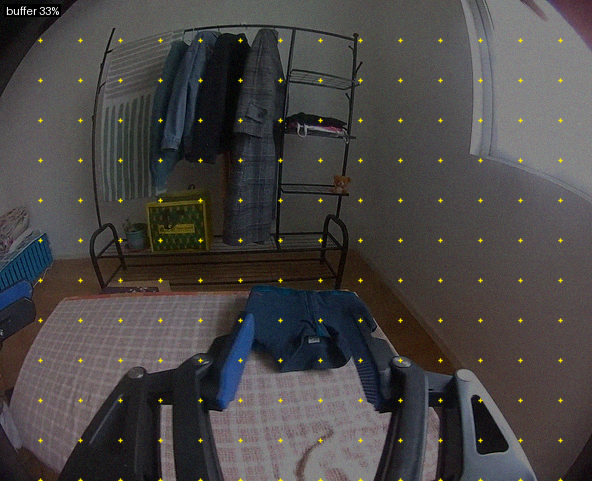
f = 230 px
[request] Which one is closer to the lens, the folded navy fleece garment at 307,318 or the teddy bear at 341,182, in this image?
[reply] The folded navy fleece garment.
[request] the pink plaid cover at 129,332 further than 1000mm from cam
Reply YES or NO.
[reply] NO.
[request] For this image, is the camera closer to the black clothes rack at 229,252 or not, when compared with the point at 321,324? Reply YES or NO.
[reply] NO.
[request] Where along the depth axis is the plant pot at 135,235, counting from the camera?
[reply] Roughly 1011mm.
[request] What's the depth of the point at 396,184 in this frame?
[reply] Roughly 1274mm.
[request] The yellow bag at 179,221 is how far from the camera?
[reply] Roughly 1000mm.
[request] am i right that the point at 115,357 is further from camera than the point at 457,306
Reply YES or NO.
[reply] NO.
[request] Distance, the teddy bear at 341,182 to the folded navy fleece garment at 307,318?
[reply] Roughly 833mm.
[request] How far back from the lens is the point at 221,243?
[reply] Roughly 1243mm.
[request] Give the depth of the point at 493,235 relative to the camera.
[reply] Roughly 644mm.
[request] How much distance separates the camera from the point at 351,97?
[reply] Roughly 974mm.
